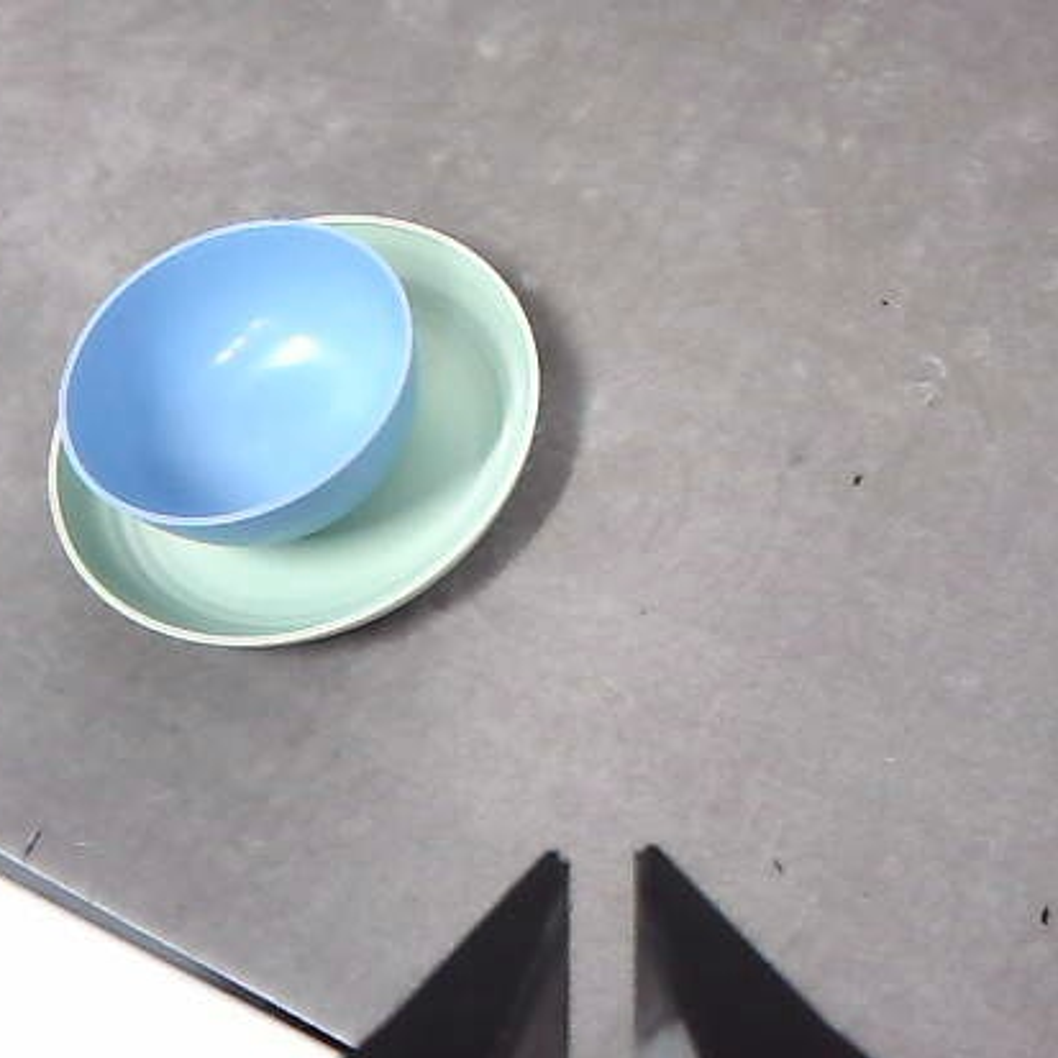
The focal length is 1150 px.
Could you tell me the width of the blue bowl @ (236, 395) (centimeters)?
Best guess: 13.4 cm.
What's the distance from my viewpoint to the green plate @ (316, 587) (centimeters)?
Somewhere near 43.5 cm.
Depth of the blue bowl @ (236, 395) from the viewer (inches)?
That's 18.5 in.
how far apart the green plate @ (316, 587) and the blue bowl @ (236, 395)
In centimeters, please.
~9.6 cm
